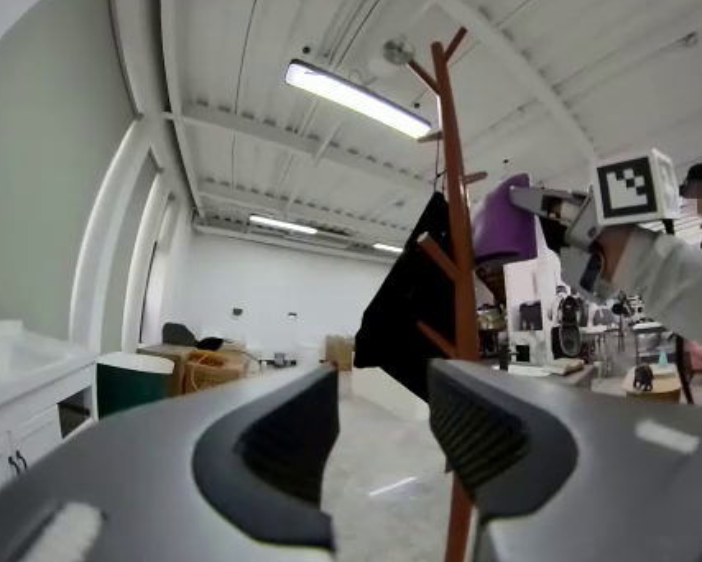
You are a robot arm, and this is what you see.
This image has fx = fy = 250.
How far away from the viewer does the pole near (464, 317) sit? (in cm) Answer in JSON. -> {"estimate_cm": 32.2}
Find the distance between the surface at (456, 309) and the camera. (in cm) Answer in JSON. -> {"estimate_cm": 33.1}
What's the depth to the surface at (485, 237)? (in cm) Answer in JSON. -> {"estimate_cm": 30.5}
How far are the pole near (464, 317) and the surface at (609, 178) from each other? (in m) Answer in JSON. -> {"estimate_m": 0.243}
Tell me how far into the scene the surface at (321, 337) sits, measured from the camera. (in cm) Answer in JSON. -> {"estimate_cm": 484.8}
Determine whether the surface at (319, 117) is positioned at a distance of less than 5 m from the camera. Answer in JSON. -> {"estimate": true}
